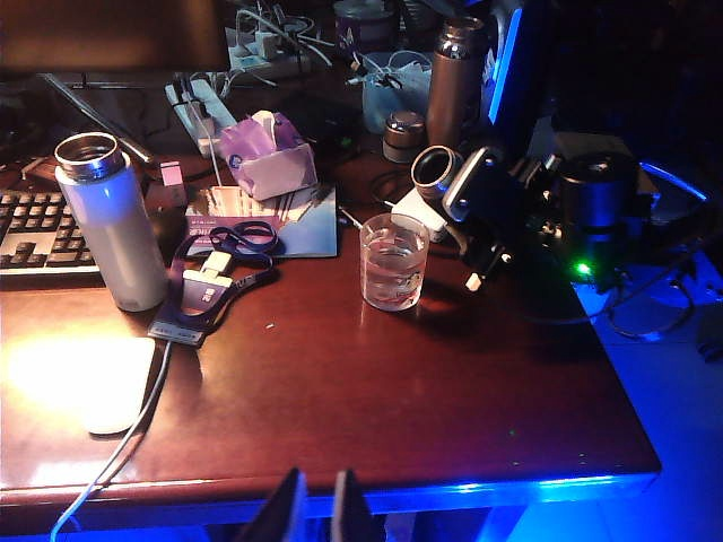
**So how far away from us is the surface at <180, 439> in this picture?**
49.0 centimetres, roughly.

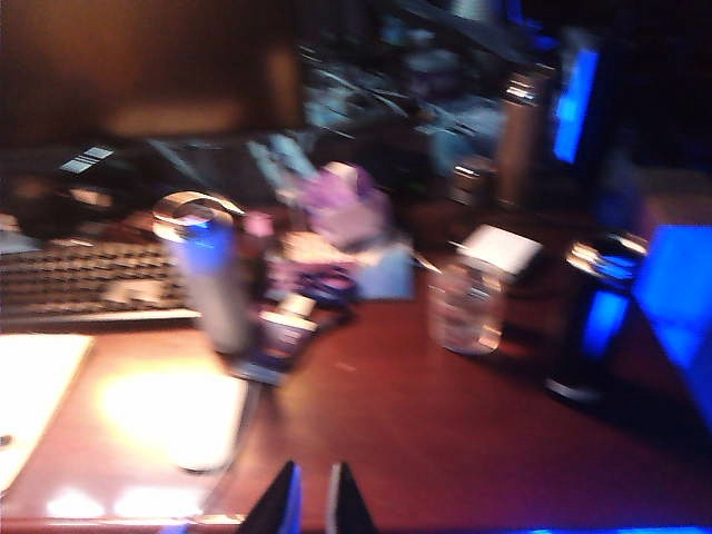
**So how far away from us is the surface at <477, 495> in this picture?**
47.7 centimetres, roughly.

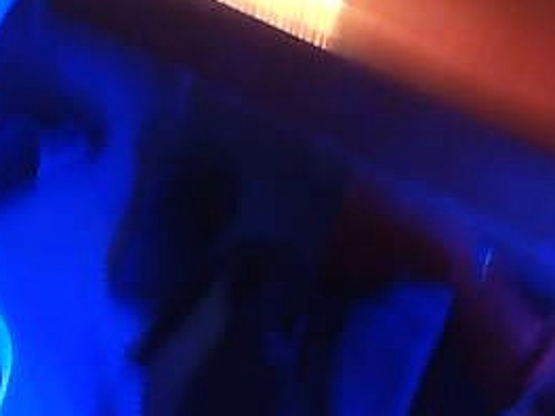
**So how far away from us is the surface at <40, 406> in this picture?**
106.7 centimetres, roughly.

